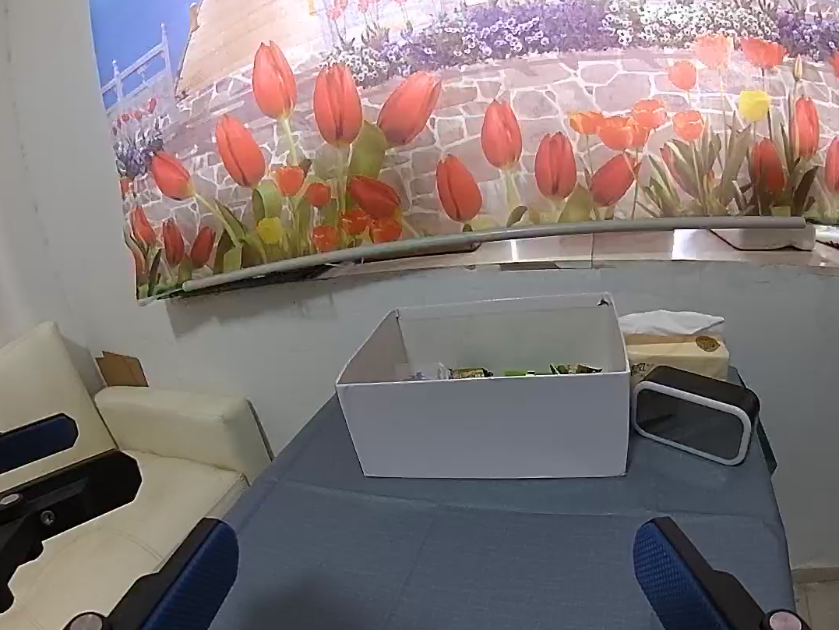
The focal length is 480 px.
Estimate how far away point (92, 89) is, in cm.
73.4
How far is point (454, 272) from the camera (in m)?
0.743
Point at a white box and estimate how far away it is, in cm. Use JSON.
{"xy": [549, 424], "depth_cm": 43.7}
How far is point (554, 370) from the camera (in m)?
0.622
